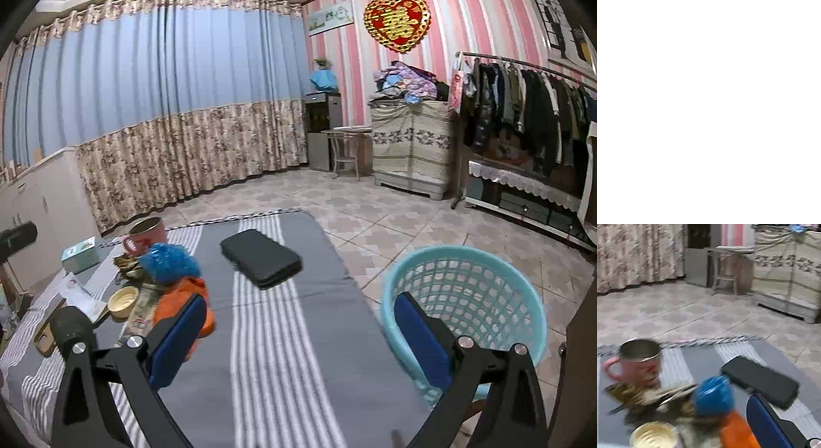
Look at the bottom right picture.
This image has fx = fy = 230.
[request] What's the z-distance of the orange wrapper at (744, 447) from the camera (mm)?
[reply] 278 millimeters.
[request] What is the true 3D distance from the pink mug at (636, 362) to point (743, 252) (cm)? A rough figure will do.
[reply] 228 centimeters.
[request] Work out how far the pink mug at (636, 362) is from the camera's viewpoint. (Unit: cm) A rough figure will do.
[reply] 35 centimeters.
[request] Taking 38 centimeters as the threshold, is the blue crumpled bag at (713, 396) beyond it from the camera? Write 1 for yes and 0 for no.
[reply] 0
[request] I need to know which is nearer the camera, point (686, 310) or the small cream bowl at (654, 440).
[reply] The small cream bowl at (654, 440).
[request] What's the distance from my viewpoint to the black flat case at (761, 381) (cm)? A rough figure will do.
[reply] 42 centimeters.
